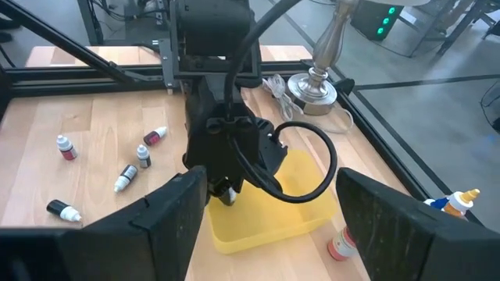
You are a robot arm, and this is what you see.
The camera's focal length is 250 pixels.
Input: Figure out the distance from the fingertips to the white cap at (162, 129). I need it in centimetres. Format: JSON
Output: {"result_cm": 41.4}
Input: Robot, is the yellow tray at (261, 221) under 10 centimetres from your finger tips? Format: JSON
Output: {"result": false}
